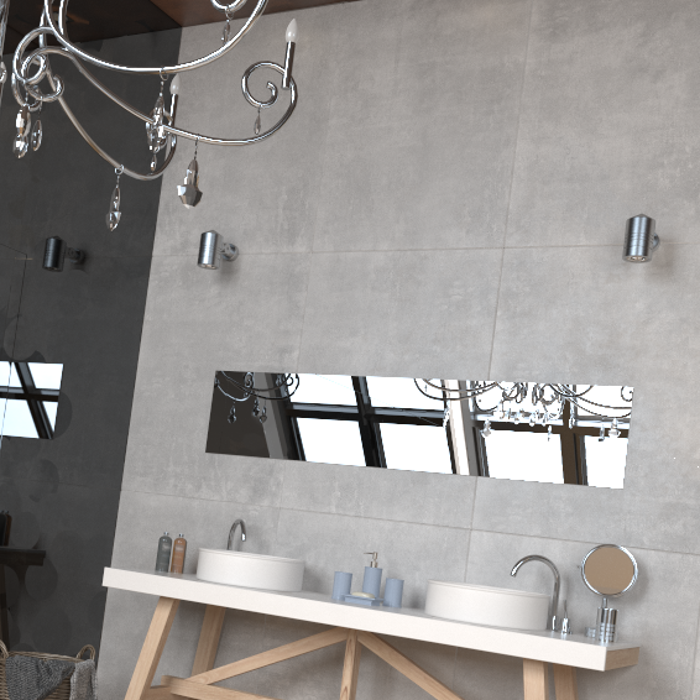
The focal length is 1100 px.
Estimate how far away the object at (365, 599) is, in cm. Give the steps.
Endpoints: (342, 598), (384, 602)
True size ~ 16.2 cm
Size in pixels = sqrt((384 - 342)**2 + (602 - 598)**2) = 42 px
Distance from the camera = focal length * true size / size in pixels = 1100 * 16.2 / 42 = 424.3 cm
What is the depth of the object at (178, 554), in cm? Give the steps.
Endpoints: (180, 535), (175, 574)
True size ~ 17.2 cm
Size in pixels = sqrt((180 - 175)**2 + (574 - 535)**2) = 39 px
Distance from the camera = focal length * true size / size in pixels = 1100 * 17.2 / 39 = 485.1 cm
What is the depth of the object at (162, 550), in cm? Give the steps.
Endpoints: (166, 532), (161, 572)
True size ~ 17.6 cm
Size in pixels = sqrt((166 - 161)**2 + (572 - 532)**2) = 40 px
Distance from the camera = focal length * true size / size in pixels = 1100 * 17.6 / 40 = 484.0 cm
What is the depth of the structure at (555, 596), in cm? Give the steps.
Endpoints: (513, 565), (560, 629)
True size ~ 29.0 cm
Size in pixels = sqrt((560 - 513)**2 + (629 - 565)**2) = 79 px
Distance from the camera = focal length * true size / size in pixels = 1100 * 29.0 / 79 = 403.8 cm
